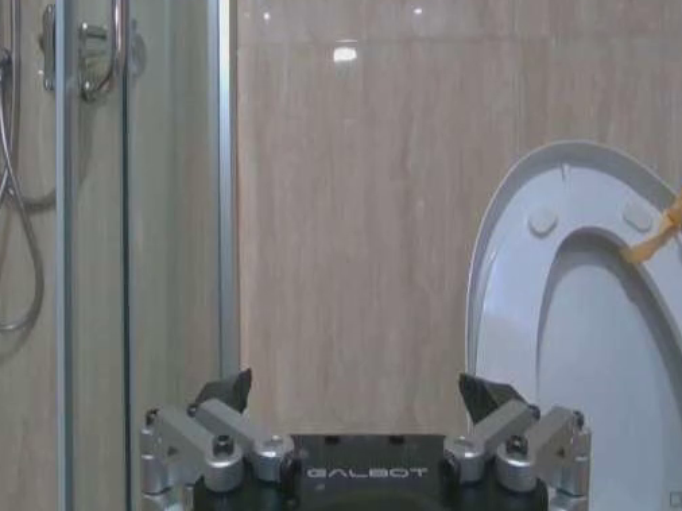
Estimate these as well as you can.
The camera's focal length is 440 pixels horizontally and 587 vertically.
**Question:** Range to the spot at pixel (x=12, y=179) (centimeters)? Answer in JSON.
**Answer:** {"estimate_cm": 97.0}

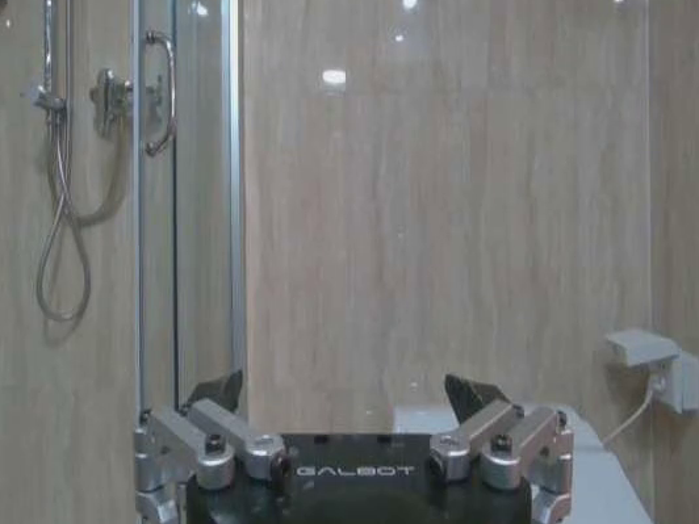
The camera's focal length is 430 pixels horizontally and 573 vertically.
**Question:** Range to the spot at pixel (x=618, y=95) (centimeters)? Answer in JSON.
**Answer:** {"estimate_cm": 116.0}

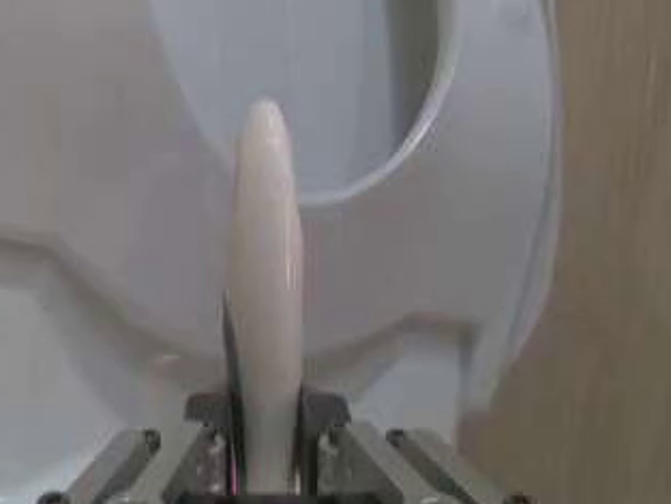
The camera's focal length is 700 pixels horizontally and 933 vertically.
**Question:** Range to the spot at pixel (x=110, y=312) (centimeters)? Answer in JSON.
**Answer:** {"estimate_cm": 33.7}

